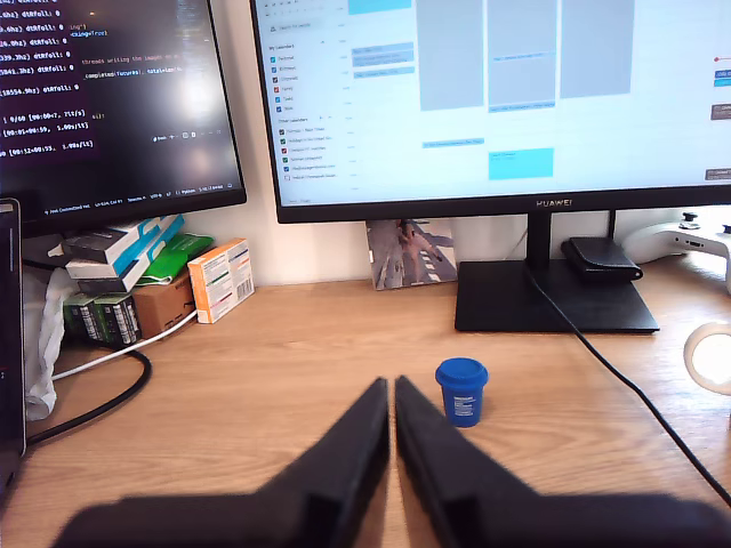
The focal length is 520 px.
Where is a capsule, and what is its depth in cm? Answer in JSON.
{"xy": [462, 392], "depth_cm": 35.0}
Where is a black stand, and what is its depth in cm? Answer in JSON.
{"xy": [503, 301], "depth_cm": 53.2}
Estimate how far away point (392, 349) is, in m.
0.48
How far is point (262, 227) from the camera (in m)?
0.64
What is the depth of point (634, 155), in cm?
44.7
